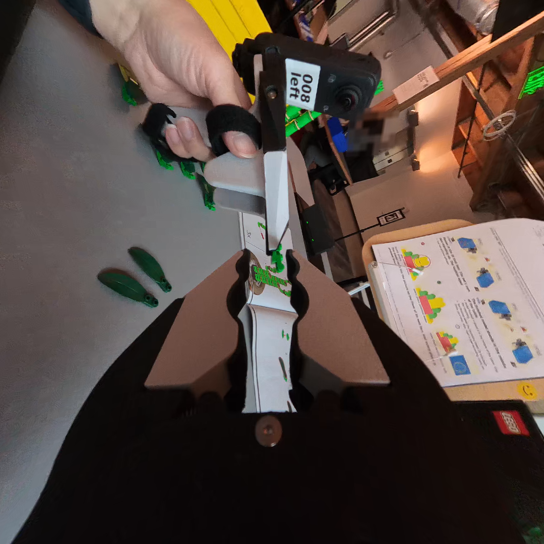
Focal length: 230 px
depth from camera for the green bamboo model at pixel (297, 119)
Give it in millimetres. About 381 mm
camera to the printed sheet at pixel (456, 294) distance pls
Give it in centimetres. About 43.5 cm
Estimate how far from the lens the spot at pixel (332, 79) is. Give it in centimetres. About 19.1 cm
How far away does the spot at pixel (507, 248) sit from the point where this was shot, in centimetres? About 44.2 cm
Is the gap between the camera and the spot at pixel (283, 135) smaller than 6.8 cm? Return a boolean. False
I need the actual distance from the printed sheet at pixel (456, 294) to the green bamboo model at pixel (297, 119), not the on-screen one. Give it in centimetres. About 43.2 cm
